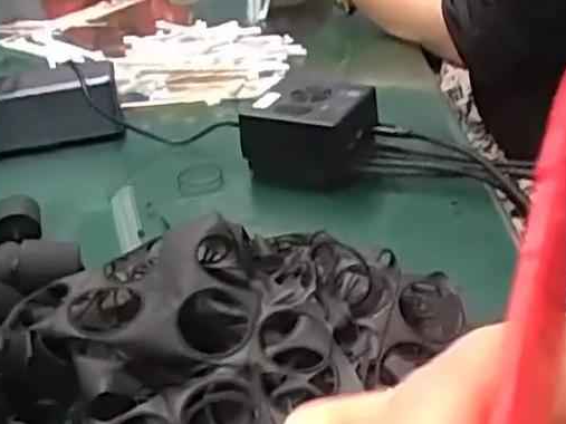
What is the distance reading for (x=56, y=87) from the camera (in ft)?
2.059

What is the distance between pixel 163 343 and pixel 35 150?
34.8 cm

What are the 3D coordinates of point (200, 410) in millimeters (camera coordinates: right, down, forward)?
(-35, 85, 341)

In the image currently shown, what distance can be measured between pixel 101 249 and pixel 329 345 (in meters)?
0.426

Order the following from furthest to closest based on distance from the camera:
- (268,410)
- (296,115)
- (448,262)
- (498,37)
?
1. (498,37)
2. (296,115)
3. (448,262)
4. (268,410)

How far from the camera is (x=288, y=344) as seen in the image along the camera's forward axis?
1.145 feet

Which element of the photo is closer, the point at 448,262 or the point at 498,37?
the point at 448,262

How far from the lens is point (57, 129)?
24.91 inches

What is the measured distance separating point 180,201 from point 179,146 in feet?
0.312

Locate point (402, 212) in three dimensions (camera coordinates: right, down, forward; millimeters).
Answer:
(77, 0, 515)

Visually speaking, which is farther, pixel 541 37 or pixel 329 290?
pixel 541 37

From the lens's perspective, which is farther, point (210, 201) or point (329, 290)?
point (210, 201)

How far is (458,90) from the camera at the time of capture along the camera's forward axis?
3.129 ft

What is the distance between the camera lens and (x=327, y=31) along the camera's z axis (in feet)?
2.802

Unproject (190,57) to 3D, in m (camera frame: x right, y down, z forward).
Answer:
(-0.084, -0.140, 0.725)

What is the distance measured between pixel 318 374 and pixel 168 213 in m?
0.241

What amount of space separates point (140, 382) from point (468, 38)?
18.70 inches

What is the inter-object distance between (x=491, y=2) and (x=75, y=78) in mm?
358

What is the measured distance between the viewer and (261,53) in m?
0.746

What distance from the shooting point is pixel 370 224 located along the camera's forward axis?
51.2 centimetres

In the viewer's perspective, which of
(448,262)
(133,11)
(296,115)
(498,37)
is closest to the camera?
(448,262)

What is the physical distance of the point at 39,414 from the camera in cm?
36.8

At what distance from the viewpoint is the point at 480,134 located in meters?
0.935
